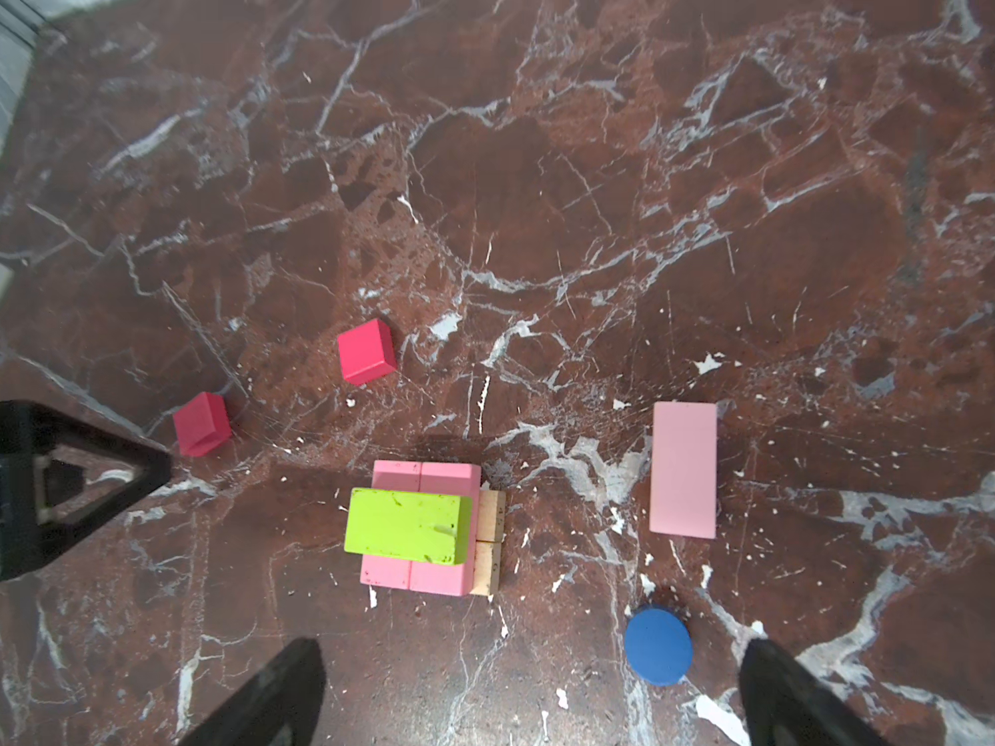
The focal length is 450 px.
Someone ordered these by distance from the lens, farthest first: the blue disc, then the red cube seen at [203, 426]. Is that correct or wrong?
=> wrong
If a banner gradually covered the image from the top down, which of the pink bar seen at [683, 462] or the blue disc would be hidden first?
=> the pink bar
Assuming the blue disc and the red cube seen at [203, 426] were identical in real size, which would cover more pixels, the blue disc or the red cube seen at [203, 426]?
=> the blue disc
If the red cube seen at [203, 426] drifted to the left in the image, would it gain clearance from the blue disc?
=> yes
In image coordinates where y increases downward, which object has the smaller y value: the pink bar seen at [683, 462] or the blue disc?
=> the pink bar
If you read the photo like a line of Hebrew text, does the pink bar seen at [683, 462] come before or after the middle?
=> before
